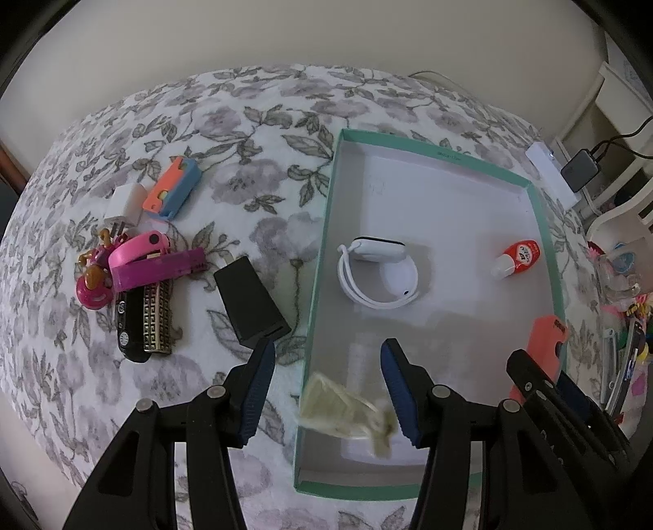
**Question:** Say the depth of the spot at (267,196). Tell me briefly.
**Answer:** Close to 8.5 inches.

**Question:** Say the depth of the spot at (211,202). Tell me briefly.
**Answer:** Close to 8.4 inches.

**Question:** Say the depth of the spot at (463,114). Tell me briefly.
**Answer:** Close to 11.2 inches.

**Question:** Say the depth of the spot at (283,469). Tell me briefly.
**Answer:** Close to 5.6 inches.

**Question:** Say the depth of the spot at (509,144). Tell me briefly.
**Answer:** Close to 10.7 inches.

**Question:** Say the depth of the spot at (426,243). Tell me briefly.
**Answer:** Close to 7.9 inches.

**Question:** Estimate the distance between the camera and the spot at (211,405). Tell me briefly.
**Answer:** Around 2.6 inches.

**Question:** Find the distance between the spot at (211,405) and the spot at (426,243). Tell me briefly.
**Answer:** Straight line: 7.7 inches.

